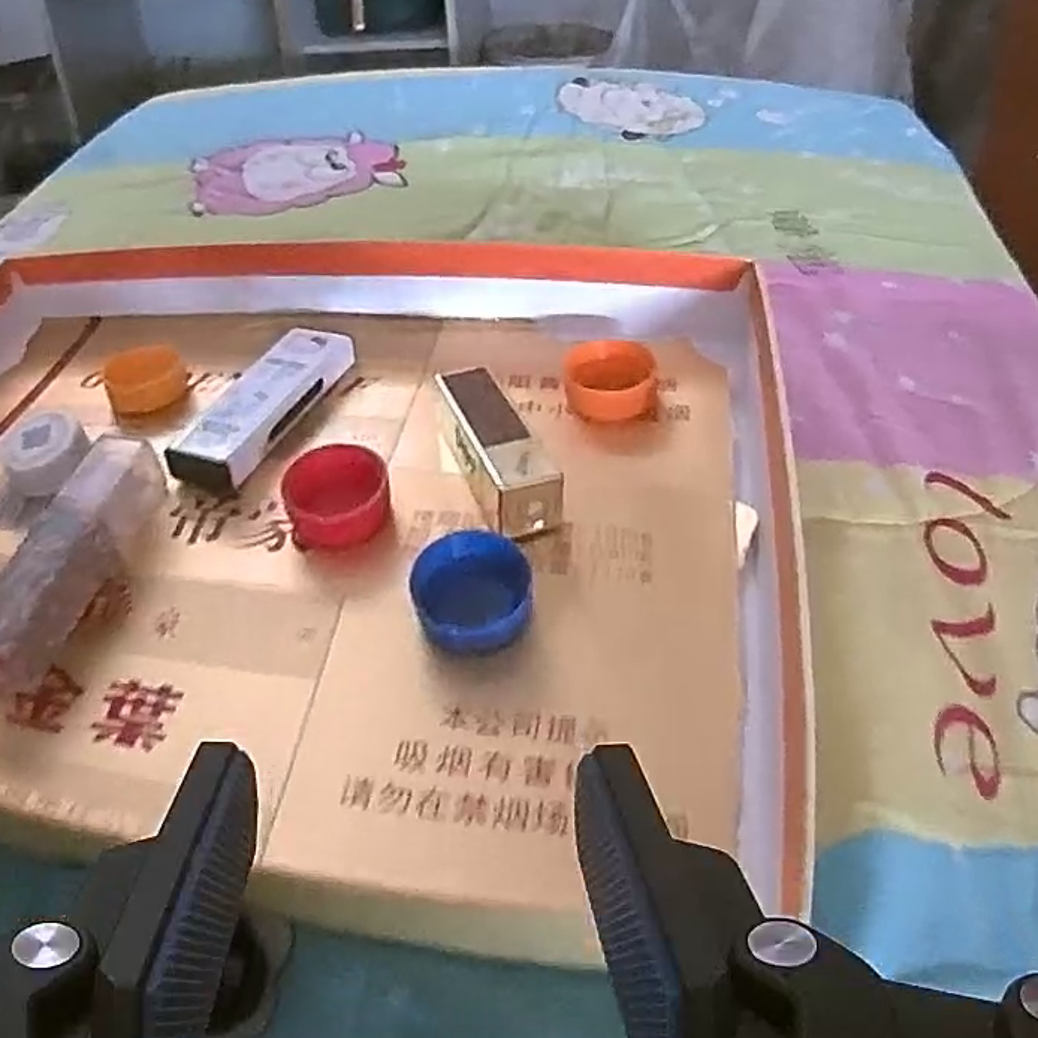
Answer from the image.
Input: To help someone find the red cap at (335,492), should I tell them to look right of the gold lighter in the image?
Output: no
Input: From the camera's view, which side of the gold lighter should I push, right or left, to slide it away from the red cap at (335,492)?
Output: left
